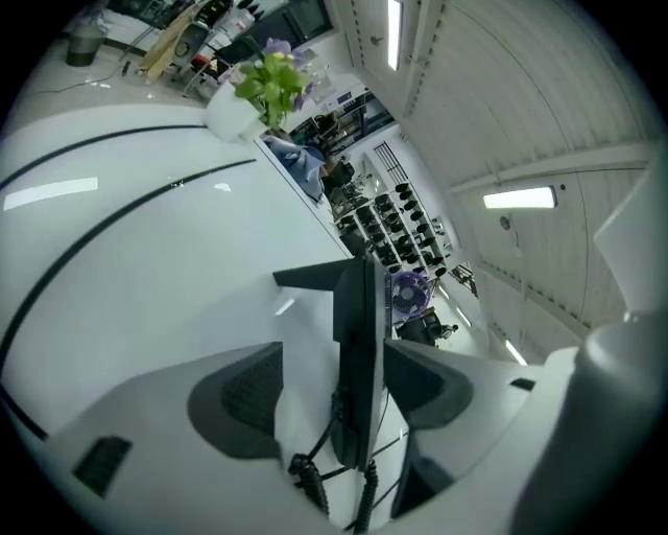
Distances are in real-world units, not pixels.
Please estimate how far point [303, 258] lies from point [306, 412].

~20.4 cm.

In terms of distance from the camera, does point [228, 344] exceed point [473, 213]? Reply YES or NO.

NO.

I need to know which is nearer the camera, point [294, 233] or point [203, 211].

Point [203, 211].

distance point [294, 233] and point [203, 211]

~15.3 cm.

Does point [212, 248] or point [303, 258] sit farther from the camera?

Point [303, 258].

